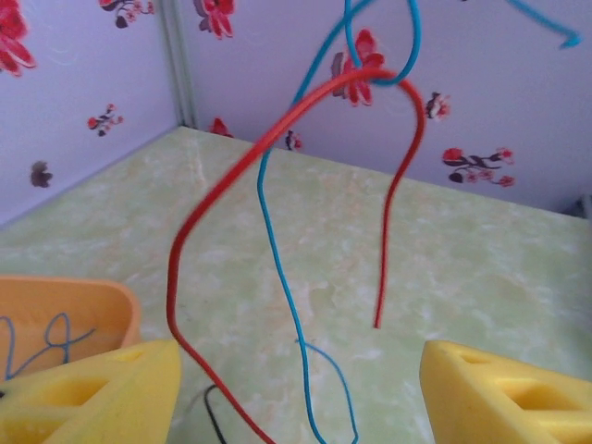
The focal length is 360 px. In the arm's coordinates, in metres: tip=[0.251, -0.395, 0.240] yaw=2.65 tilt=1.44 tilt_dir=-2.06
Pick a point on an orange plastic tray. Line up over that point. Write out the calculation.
Orange plastic tray: pixel (40, 307)
Where the gripper would land: below the picture
Offset right in the picture ≈ -0.244 m
Offset up in the picture ≈ 0.156 m
Picture right, in the arm's axes = (cos(yaw), sin(yaw)) = (cos(2.65), sin(2.65)) = (-0.882, 0.472)
Picture up, in the arm's axes = (-sin(yaw), cos(yaw)) = (-0.472, -0.882)
Move = offset right × picture right + offset up × picture up = -0.244 × (-0.882, 0.472) + 0.156 × (-0.472, -0.882) = (0.142, -0.253) m
Target = tip + move = (0.251, -0.395) + (0.142, -0.253) = (0.393, -0.648) m
Distance to move = √(0.142² + (-0.253)²) = 0.290 m
Lined up already (within 0.02 m)? 0.290 ≥ 0.02, so no
